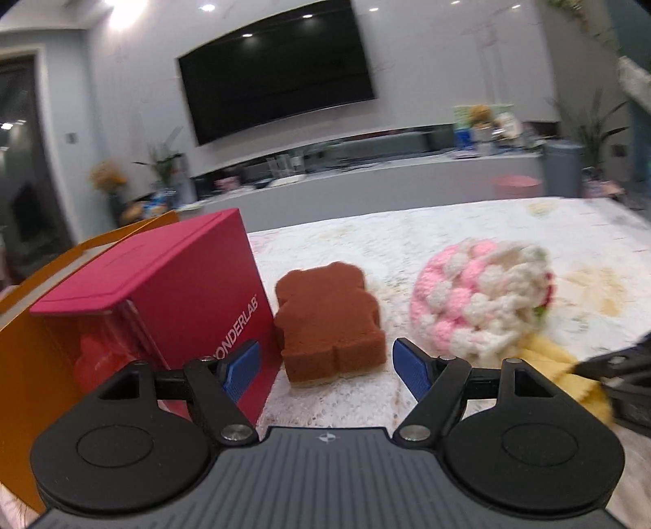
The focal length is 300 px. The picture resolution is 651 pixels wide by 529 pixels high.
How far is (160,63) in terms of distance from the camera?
1539mm

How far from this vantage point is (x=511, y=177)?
1191 mm

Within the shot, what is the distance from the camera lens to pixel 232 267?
16.9 centimetres

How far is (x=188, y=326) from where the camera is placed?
0.127m

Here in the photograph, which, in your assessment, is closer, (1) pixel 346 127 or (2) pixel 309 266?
(2) pixel 309 266

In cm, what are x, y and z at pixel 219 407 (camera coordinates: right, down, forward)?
(-2.7, 3.4, 6.9)

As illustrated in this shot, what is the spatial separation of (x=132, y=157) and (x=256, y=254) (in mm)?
2258

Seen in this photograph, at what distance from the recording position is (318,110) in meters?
1.591

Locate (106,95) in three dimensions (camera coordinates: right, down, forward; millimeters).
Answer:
(-1807, -1472, 1693)

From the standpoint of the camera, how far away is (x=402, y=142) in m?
1.619

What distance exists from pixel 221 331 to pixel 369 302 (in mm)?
107

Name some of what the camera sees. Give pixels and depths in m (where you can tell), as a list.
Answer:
- table (448,244)
- brown bear-shaped sponge (330,318): 0.207 m
- magenta box (171,293): 0.118 m

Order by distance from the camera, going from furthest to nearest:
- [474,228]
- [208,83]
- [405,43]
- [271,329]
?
[208,83], [405,43], [474,228], [271,329]

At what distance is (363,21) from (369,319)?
181.5 cm

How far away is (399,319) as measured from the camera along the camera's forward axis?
236 mm

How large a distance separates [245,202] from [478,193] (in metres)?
1.299

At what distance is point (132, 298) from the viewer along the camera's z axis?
0.096 meters

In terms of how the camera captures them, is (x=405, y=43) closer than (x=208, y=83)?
Yes
